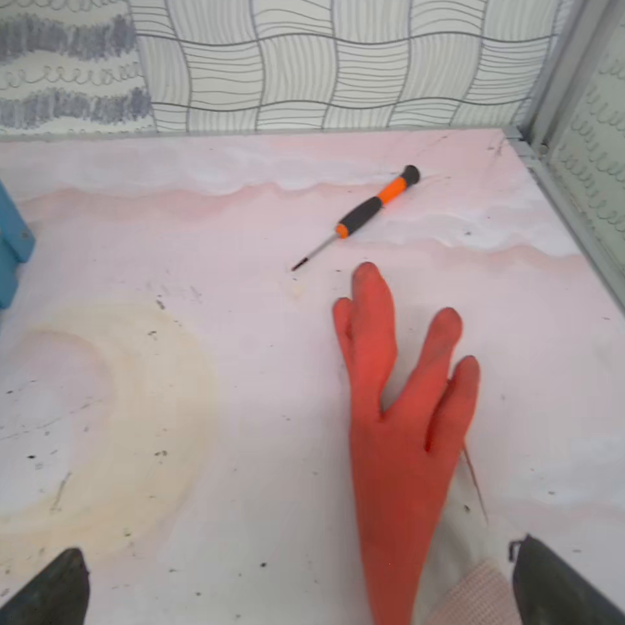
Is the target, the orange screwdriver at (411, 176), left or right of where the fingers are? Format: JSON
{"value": "right"}
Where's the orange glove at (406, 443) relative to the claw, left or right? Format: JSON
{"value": "right"}
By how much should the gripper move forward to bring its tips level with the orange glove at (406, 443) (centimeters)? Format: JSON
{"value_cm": 9.7}
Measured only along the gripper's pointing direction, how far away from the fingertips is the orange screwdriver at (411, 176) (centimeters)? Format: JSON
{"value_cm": 30.4}
